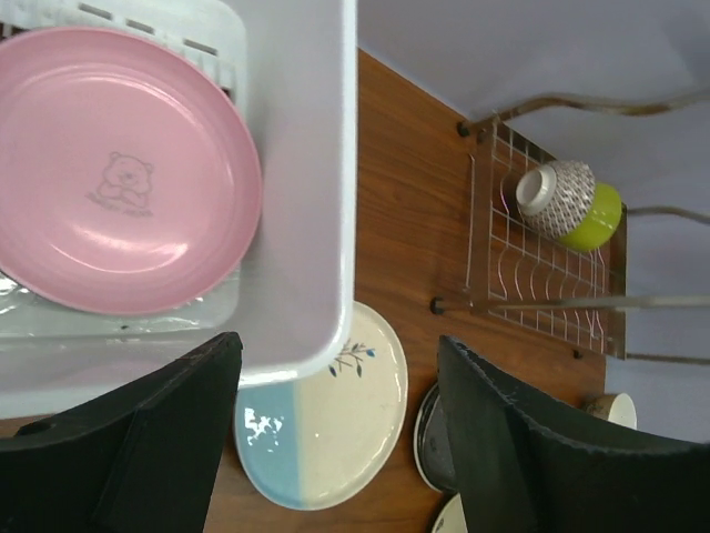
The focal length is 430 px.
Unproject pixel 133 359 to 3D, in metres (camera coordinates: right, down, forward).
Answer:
(-0.145, 0.056, 0.272)

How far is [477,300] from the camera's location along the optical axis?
0.52 metres

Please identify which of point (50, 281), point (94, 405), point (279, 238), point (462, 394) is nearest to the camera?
point (94, 405)

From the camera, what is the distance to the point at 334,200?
296mm

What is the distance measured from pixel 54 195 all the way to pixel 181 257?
0.09 m

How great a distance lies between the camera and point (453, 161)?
61.2 centimetres

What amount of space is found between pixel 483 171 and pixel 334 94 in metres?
0.36

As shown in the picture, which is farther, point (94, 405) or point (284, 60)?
point (284, 60)

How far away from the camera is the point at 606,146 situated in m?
0.67

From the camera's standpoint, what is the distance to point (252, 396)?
0.38m

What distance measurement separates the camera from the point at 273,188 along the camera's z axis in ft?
1.18

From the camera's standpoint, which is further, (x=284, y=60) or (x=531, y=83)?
(x=531, y=83)

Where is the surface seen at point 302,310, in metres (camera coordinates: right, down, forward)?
(-0.043, 0.029, 0.312)

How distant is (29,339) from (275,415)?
0.665ft

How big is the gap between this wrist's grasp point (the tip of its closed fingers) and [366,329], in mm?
325

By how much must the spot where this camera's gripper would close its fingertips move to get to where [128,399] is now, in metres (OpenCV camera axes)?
(-0.040, 0.002, -0.061)

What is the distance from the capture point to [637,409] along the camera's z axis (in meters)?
0.83

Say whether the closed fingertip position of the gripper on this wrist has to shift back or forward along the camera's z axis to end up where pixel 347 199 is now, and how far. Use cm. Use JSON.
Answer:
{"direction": "forward", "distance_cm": 14.5}

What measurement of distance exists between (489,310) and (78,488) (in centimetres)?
48.9

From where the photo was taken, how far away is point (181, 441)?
97 mm

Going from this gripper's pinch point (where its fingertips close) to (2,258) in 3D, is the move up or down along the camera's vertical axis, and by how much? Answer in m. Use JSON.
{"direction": "up", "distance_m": 0.032}

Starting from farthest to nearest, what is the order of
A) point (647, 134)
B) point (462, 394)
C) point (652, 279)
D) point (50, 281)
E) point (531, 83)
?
1. point (652, 279)
2. point (647, 134)
3. point (531, 83)
4. point (50, 281)
5. point (462, 394)

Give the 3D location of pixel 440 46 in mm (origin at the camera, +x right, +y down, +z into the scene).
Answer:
(94, -266, 511)

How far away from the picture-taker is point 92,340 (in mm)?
319

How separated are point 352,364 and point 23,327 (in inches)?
11.09

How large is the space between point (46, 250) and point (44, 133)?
0.258ft

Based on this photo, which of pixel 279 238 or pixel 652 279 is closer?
pixel 279 238
